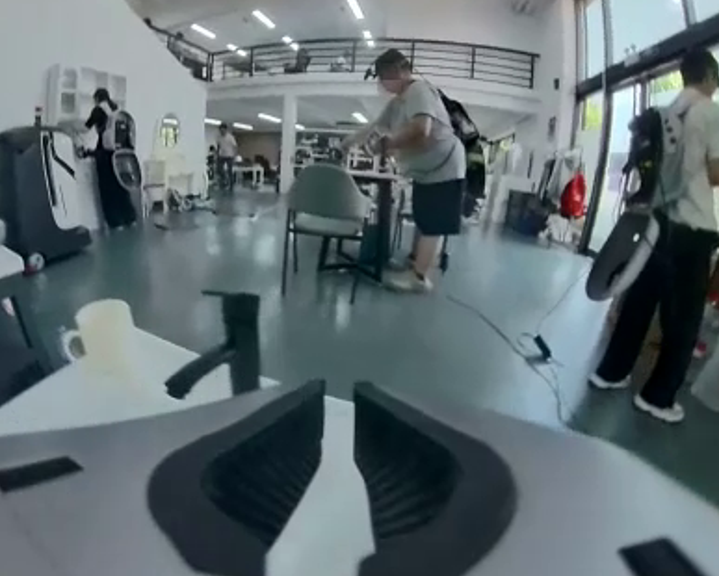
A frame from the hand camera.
Question: Check whether the distance from the camera to the white cup at (103, 335) is below 20 cm. True or false?
Answer: false

Question: The black tap at (229, 342) is how far from the camera? A rough figure will do.
Answer: 30 cm

Question: Tell me if the spot at (119, 73) is farther away than the spot at (160, 58). True or false?
Answer: false

Question: At what distance from the camera does the spot at (138, 78) appear? A rough figure will do.
Answer: 246 cm

Question: From where the camera sits, does the spot at (456, 52) lie nearer than the spot at (552, 301)? True or false?
Answer: false

Question: What is the direct line distance between the black tap at (229, 342) and the white cup at (103, 335)? A rough figure will do.
Answer: 24 cm

